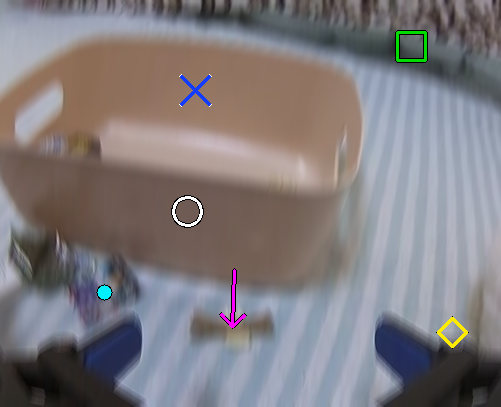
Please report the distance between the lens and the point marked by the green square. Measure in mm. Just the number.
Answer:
628
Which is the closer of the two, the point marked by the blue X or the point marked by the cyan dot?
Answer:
point marked by the cyan dot
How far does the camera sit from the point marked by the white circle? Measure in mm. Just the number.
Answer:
219
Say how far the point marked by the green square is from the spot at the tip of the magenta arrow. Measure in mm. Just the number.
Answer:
644
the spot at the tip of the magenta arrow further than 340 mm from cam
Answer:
No.
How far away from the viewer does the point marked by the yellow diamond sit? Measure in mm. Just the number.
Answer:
255
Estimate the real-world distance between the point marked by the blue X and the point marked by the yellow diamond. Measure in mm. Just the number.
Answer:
343
